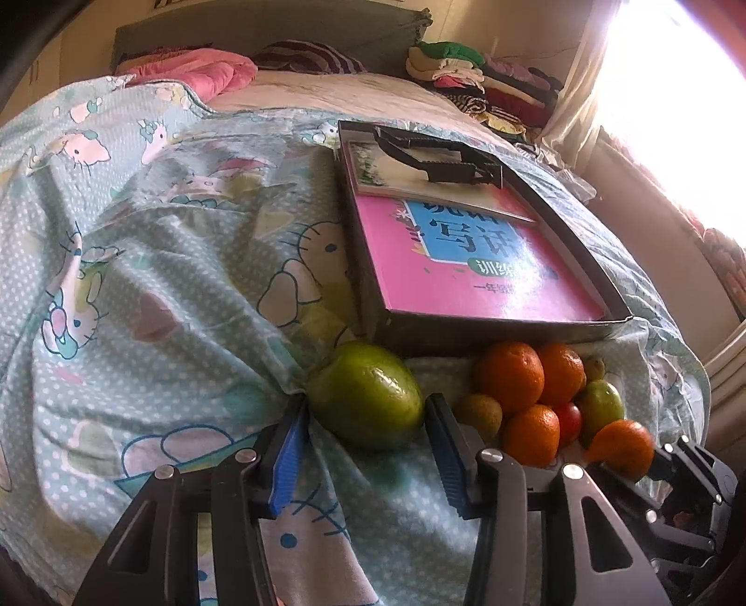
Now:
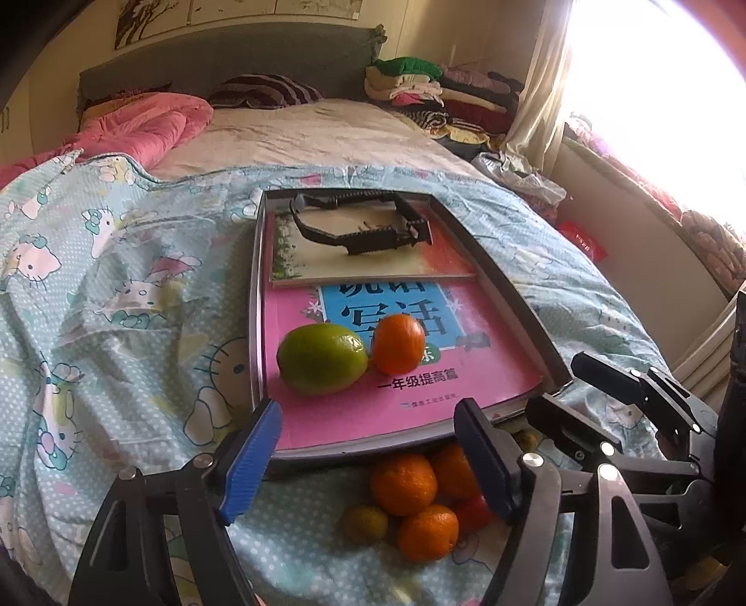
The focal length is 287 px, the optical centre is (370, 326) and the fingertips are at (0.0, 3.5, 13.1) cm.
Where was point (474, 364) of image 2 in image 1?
[548, 289]
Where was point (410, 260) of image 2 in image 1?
[483, 197]
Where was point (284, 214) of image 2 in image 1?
[359, 143]
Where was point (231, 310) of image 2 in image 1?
[319, 199]
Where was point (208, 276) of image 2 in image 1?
[289, 172]
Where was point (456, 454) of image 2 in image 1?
[560, 350]
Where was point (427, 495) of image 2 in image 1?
[540, 384]
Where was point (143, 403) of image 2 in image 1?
[209, 276]
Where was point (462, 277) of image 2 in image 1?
[528, 221]
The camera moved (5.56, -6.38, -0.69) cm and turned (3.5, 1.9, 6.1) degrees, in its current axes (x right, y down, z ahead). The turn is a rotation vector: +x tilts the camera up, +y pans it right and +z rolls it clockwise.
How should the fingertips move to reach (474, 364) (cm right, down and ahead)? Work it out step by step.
Match in image 1: (548, 289)
Lens distortion: too large to triangulate
Estimated depth ≈ 21.9 cm
Right of the camera ≈ 8.4 cm
Down from the camera ≈ 3.1 cm
Offset = (right, down, depth) − fingertips = (8.4, 3.1, 21.9) − (0.0, 3.5, 13.1) = (8.4, -0.4, 8.8) cm
Between the fingers? no
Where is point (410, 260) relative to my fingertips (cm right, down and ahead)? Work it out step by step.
Match in image 1: (483, 197)
Lens distortion: too large to triangulate
Estimated depth ≈ 28.1 cm
Right of the camera ≈ 4.0 cm
Down from the camera ≈ -6.6 cm
Offset = (right, down, depth) − fingertips = (4.0, -6.6, 28.1) − (0.0, 3.5, 13.1) = (4.0, -10.1, 15.0) cm
Between the fingers? no
